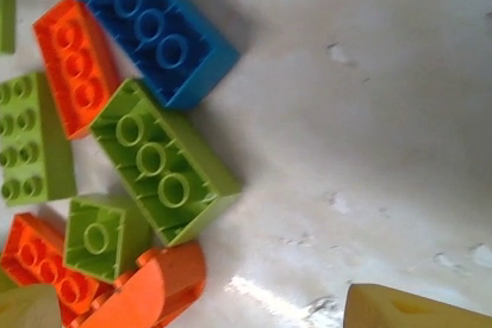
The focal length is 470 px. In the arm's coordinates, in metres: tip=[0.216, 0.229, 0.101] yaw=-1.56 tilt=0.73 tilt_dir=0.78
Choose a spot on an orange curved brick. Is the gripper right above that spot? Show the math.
Orange curved brick: at (137, 304)
Spot straight below the gripper: (333, 237)
Offset right in the picture ≈ -0.064 m
Offset up in the picture ≈ -0.026 m
Picture right, in the arm's axes = (cos(yaw), sin(yaw)) = (cos(-1.56), sin(-1.56)) = (0.011, -1.000)
Picture up, in the arm's axes = (-sin(yaw), cos(yaw)) = (1.000, 0.011)
Move = offset right * picture right + offset up * picture up = -0.064 * (0.011, -1.000) + (-0.026) * (1.000, 0.011) = (-0.027, 0.064) m
Target = tip + move = (0.216, 0.229) + (-0.027, 0.064) = (0.189, 0.293) m
Length of the move = sqrt((-0.027)^2 + 0.064^2) = 0.069 m
Lined up (within 0.02 m)? 0.069 >= 0.02, so no
